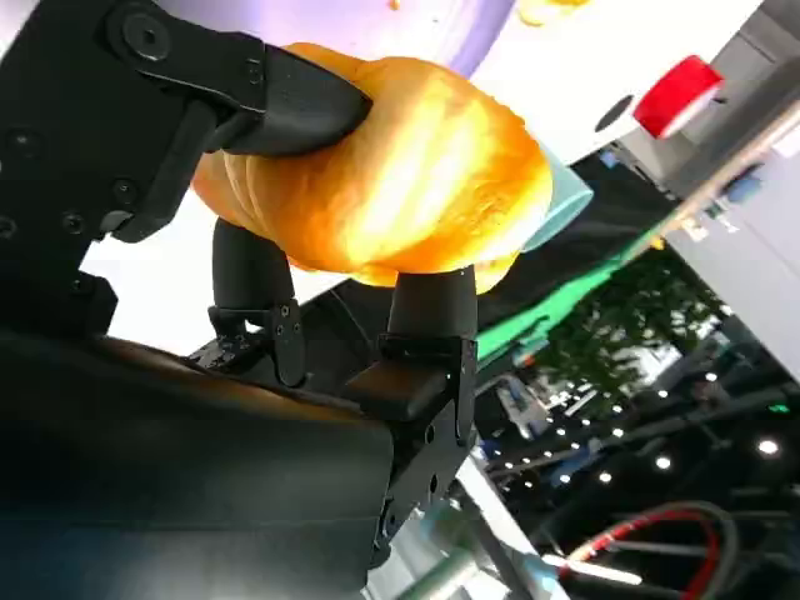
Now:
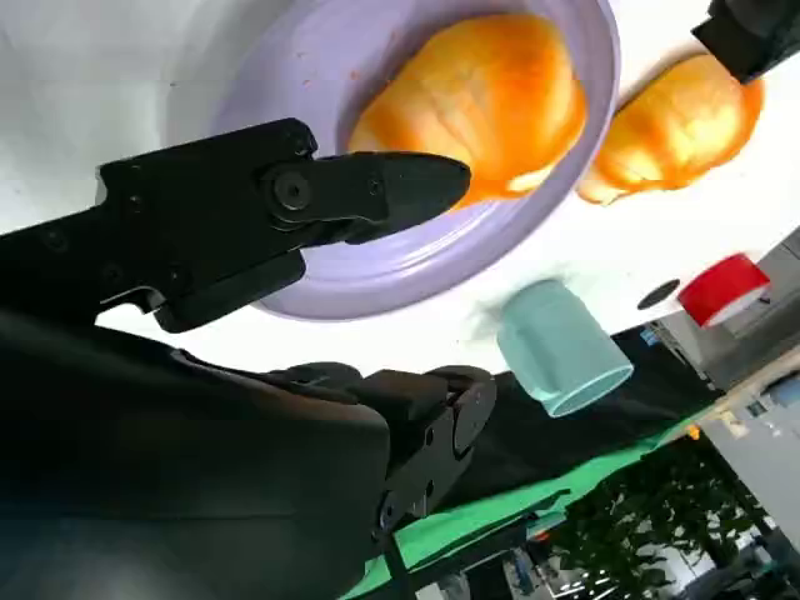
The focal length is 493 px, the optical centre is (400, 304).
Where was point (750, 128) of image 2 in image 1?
out of view
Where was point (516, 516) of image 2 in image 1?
[503, 348]
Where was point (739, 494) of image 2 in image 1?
[699, 291]
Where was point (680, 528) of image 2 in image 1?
[649, 330]
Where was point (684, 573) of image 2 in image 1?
[654, 366]
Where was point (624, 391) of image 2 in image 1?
[588, 216]
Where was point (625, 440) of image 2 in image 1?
[594, 262]
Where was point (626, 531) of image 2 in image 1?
[603, 342]
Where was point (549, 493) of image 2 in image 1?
[529, 322]
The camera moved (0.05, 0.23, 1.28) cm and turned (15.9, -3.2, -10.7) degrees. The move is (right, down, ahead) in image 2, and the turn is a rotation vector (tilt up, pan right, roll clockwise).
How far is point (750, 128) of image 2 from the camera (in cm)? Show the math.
Match in image 1: out of view, so can't triangulate
Depth ≈ 27.4 cm
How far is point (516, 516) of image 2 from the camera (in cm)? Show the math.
Match in image 1: (503, 348)
Lens distortion: small
With the camera's turn undone = (503, 348) rotated by (-15.9, 3.2, 10.7) degrees = (516, 518)
Parallax in y = 518 - 516 = 2 px, too small to triangulate
Depth ≈ 88.9 cm
